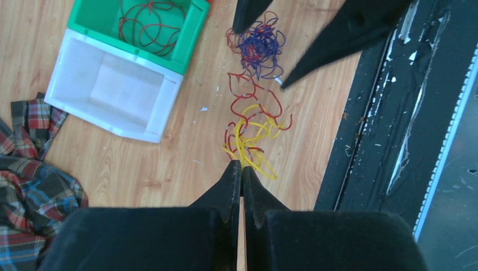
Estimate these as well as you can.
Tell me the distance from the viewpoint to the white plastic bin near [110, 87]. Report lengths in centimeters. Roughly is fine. 45 centimeters
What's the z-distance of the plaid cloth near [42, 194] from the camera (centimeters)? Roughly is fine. 45 centimeters
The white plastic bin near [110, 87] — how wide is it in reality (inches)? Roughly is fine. 5 inches
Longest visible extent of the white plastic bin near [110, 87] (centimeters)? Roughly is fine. 19 centimeters
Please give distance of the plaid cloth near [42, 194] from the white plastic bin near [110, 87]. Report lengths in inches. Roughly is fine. 9 inches
